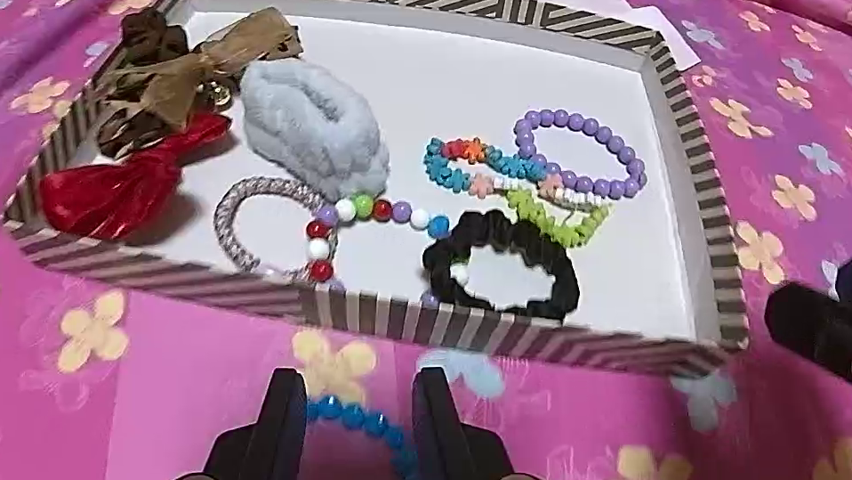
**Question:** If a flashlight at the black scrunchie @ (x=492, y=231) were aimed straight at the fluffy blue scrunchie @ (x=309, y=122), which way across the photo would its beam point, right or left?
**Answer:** left

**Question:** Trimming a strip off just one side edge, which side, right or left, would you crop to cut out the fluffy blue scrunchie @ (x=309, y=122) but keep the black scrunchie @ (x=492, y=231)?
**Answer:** left

